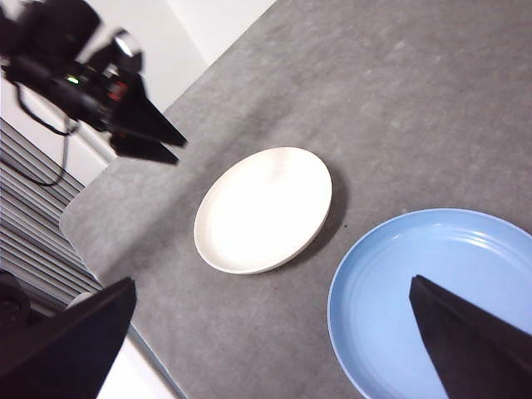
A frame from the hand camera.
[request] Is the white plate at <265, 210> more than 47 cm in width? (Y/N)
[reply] N
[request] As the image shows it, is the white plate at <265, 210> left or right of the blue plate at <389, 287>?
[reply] left
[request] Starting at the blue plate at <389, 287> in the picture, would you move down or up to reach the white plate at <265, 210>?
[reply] up
